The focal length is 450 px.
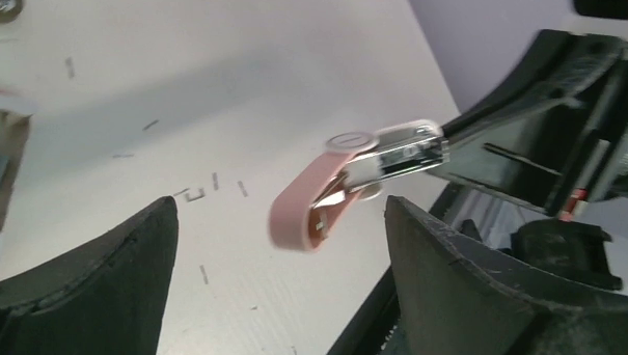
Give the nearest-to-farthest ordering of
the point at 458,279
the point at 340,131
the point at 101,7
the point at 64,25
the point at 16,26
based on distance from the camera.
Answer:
the point at 458,279 → the point at 16,26 → the point at 64,25 → the point at 101,7 → the point at 340,131

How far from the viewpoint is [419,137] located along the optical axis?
0.750 ft

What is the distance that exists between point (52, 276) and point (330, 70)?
0.407 m

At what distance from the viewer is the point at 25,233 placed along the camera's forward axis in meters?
0.213

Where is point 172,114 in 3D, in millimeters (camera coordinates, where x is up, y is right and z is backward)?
(43, -96, -298)

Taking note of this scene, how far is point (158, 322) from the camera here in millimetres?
126

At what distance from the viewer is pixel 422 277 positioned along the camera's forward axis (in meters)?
0.113

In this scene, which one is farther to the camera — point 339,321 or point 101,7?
point 339,321

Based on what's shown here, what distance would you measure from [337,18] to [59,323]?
0.482 metres

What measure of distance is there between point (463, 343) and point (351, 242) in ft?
1.062

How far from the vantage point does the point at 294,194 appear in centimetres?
19.0

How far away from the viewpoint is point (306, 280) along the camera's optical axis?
0.355 m

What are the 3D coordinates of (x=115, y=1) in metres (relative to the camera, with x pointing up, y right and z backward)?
(0.117, -0.132, -0.285)

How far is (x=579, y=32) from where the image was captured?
0.910 ft

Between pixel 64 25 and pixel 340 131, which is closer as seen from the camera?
pixel 64 25

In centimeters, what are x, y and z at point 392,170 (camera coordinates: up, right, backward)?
(0.3, 3.6, -21.0)

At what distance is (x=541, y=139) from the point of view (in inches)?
9.83

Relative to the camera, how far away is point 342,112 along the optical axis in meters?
0.455

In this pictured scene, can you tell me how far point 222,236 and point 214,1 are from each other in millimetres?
193

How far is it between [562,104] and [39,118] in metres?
0.281

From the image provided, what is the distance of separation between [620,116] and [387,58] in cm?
35.2

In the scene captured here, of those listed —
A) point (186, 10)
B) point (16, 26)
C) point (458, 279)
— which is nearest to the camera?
point (458, 279)

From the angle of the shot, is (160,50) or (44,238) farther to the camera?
(160,50)
